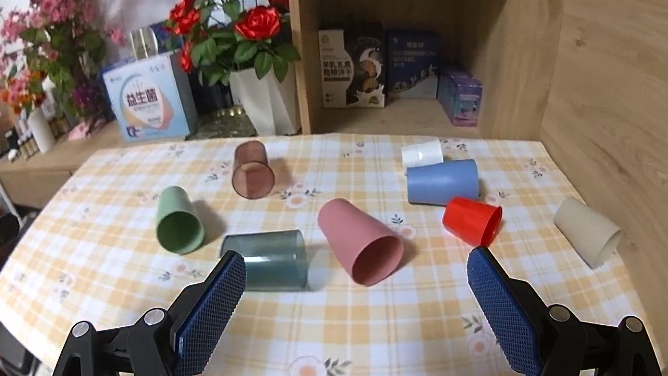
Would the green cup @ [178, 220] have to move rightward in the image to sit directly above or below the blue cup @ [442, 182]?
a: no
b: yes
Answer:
b
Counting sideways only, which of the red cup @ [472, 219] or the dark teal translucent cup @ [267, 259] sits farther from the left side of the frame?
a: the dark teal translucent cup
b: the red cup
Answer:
b
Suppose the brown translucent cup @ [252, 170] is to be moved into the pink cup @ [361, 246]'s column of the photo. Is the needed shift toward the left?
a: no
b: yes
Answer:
a
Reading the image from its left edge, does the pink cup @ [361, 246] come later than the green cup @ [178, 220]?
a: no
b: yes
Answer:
b
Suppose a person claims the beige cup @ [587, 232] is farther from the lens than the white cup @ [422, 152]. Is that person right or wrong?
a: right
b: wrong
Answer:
b
